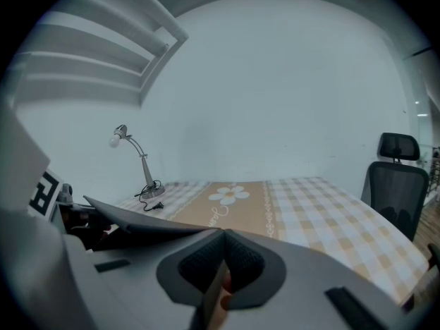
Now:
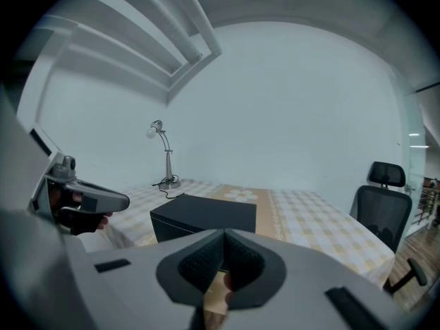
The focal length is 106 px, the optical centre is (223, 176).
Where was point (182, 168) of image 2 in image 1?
[166, 171]
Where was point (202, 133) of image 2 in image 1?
[179, 128]
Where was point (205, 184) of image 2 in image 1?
[191, 185]
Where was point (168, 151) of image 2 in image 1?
[143, 156]
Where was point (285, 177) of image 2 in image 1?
[282, 163]
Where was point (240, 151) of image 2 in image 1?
[223, 140]
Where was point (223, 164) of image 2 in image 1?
[206, 159]
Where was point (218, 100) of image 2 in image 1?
[189, 87]
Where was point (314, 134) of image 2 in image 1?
[309, 106]
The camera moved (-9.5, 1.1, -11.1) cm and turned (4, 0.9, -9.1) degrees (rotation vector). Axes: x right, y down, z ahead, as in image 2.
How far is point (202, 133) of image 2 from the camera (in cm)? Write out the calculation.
In image 1: (179, 128)
Lens distortion: too large to triangulate
Depth by eye ≈ 76.3 cm
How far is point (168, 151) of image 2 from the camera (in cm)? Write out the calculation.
In image 1: (143, 156)
Lens distortion: too large to triangulate
Depth by eye ≈ 64.6 cm
